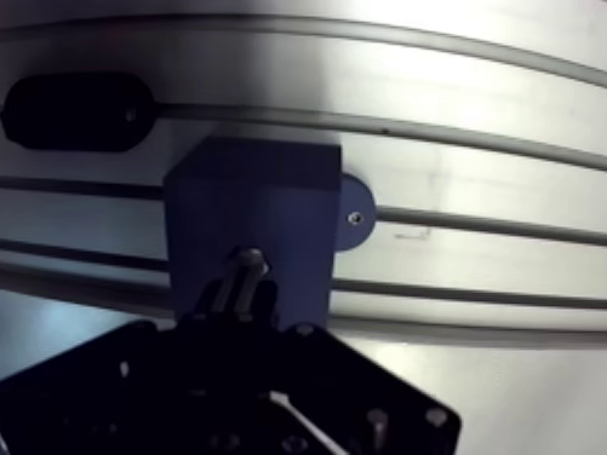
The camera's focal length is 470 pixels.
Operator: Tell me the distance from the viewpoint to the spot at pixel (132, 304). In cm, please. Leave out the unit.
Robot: 29.5
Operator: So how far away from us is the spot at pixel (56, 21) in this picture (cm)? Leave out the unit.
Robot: 22.4
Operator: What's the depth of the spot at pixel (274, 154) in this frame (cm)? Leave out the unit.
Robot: 22.3
